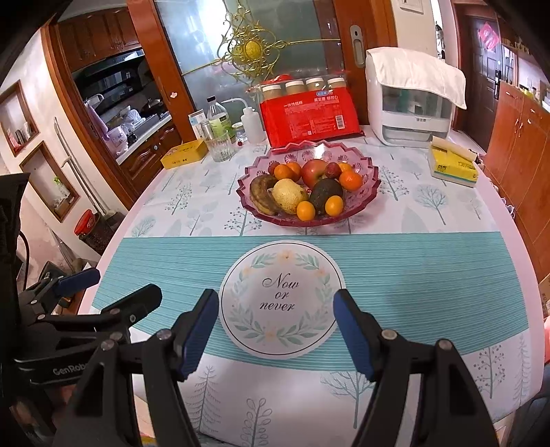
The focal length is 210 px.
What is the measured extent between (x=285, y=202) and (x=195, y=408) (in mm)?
376

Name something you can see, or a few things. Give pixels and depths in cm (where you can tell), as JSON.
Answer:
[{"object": "apple", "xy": [314, 170], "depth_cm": 40.6}, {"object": "avocado", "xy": [325, 195], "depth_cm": 36.2}, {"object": "pink glass fruit bowl", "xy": [373, 192]}]

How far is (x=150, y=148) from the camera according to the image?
55.22 inches

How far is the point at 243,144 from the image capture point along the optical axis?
68.6 centimetres

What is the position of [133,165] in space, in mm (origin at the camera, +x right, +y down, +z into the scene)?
(-1073, -535, 1250)

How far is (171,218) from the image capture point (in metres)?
0.504

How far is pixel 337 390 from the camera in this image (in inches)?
8.22

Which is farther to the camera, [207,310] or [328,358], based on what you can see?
[328,358]

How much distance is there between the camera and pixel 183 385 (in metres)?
0.242

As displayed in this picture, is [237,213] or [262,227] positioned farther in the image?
[237,213]

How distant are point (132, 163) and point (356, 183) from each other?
5.181ft

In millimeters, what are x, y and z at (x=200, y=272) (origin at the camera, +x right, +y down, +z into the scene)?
(-142, 68, 374)

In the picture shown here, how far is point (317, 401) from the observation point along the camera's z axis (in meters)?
0.205

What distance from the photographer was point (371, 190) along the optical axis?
0.332m

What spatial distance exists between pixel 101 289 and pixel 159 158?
148.5cm

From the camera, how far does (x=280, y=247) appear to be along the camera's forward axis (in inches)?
14.72

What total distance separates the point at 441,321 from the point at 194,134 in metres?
1.008

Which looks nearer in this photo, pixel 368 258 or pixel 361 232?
pixel 368 258
